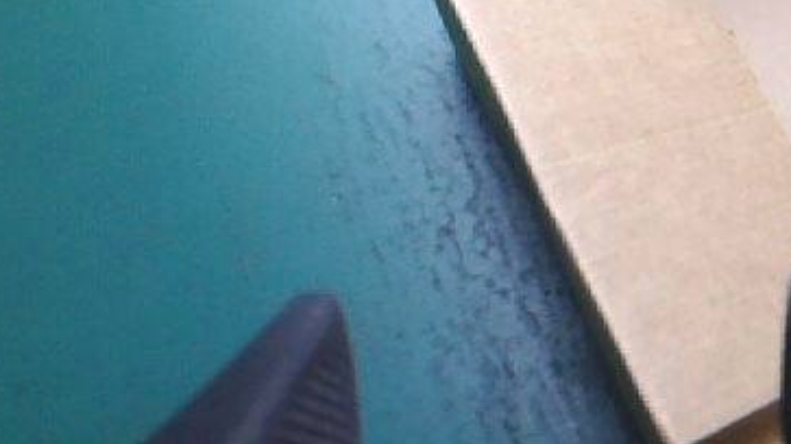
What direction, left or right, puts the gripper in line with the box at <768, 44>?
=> right
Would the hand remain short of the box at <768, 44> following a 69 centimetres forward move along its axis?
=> no
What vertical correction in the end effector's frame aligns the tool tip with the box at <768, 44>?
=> down by 6.8 centimetres
